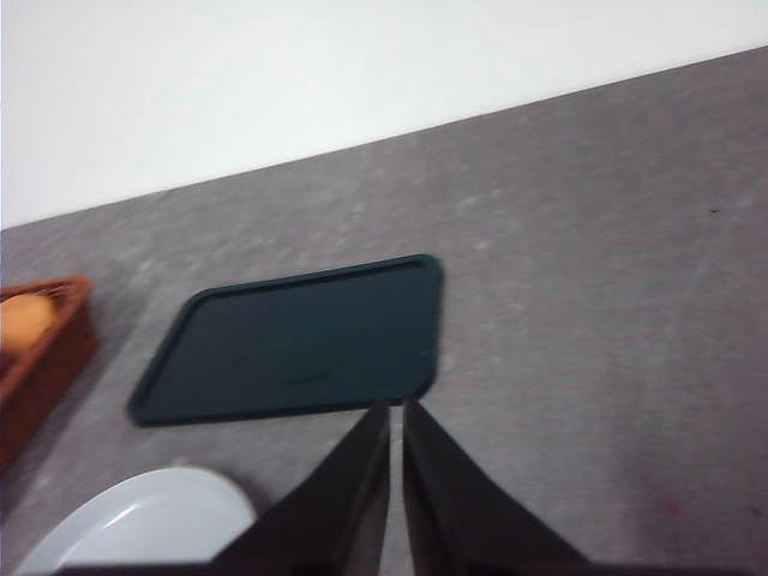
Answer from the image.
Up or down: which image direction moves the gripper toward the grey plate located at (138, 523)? down
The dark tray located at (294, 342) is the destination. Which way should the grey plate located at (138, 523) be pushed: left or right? right
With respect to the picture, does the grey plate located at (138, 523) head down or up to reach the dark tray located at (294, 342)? up
